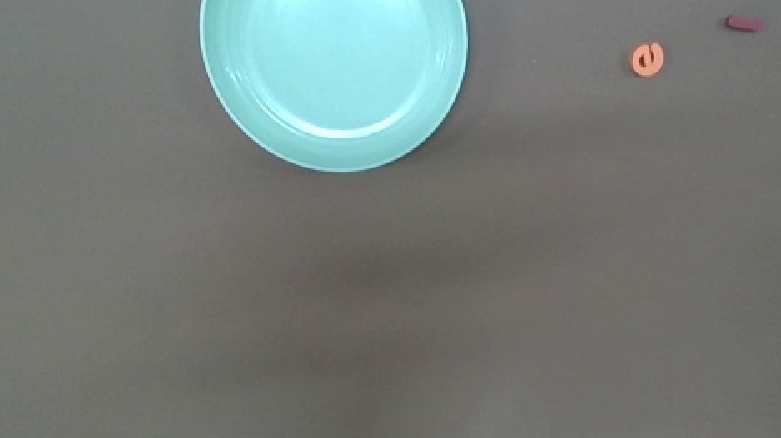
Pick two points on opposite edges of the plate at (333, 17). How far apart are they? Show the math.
Real size ≈ 19.7 cm
Edges: (200, 34), (467, 34)
Size in pixels = 467 - 200 = 267 px
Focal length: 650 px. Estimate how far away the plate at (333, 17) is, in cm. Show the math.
Depth = focal length · real size / size in pixels = 650 · 19.7 / 267 = 48.0 cm
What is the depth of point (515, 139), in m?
0.535
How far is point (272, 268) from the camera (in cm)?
56.2
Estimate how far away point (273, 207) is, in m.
0.544
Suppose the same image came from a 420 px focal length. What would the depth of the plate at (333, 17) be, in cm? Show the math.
Depth = focal length · real size / size in pixels = 420 · 19.7 / 267 = 31.0 cm
